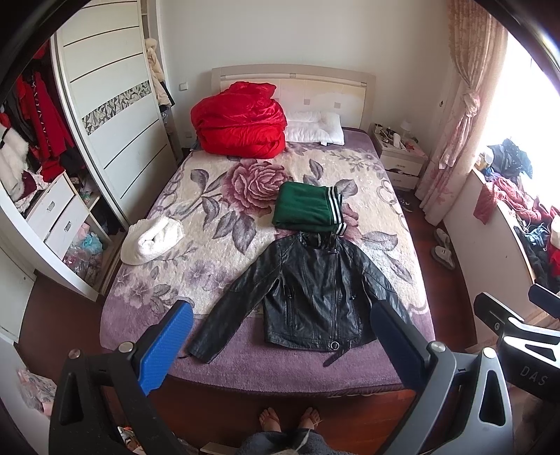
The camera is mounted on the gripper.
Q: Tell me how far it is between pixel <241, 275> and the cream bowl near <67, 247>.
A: cream bowl not visible
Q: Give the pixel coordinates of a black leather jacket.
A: <315, 293>
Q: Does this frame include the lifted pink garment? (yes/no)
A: no
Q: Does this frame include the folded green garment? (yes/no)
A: yes
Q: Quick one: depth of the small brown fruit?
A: not in the image
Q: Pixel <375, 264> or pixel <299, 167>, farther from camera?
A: pixel <299, 167>
